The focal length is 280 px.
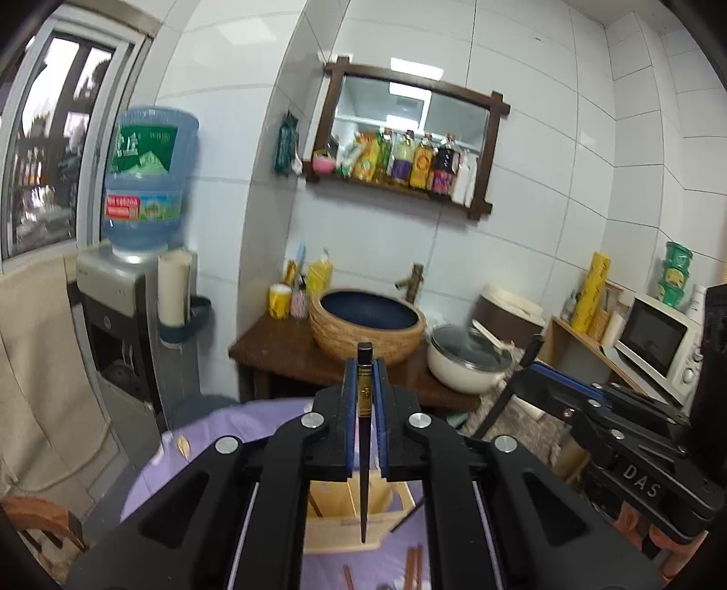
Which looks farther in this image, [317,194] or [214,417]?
[317,194]

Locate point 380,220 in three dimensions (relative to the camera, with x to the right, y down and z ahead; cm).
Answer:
(6.6, -29.0, 108.3)

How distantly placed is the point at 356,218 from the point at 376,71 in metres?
0.64

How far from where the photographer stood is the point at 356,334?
0.75 metres

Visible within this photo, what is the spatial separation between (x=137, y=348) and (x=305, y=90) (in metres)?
0.99

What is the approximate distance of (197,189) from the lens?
0.69 metres

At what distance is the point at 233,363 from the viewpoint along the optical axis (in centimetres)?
85.9

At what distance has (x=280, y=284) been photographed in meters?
1.13

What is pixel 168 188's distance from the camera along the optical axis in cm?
55.2

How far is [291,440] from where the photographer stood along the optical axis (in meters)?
0.07

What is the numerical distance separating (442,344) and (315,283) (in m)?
0.55

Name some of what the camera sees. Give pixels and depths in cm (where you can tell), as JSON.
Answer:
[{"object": "water dispenser", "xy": [136, 291]}, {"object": "woven basin", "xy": [368, 327]}, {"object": "pale wooden utensil holder", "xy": [354, 522], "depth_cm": 24.2}, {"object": "white lidded pot", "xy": [468, 363], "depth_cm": 72.5}, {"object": "purple tablecloth", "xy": [254, 427], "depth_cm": 49.6}, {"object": "microwave", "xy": [659, 345]}]

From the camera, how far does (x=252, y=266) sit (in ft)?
2.76

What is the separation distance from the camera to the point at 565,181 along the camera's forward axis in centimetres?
95.1

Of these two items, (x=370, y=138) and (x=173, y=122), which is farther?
(x=370, y=138)

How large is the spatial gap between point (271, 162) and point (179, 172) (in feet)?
0.95

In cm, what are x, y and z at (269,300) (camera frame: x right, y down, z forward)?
(-36.3, 2.6, 103.5)

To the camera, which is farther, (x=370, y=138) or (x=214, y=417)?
(x=370, y=138)
